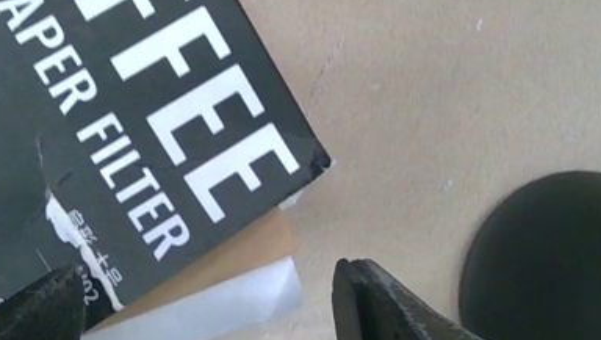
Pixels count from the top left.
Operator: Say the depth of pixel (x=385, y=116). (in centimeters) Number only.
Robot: 23.6
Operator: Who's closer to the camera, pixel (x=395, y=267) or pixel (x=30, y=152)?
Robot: pixel (x=30, y=152)
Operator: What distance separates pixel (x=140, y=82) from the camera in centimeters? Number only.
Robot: 16.1
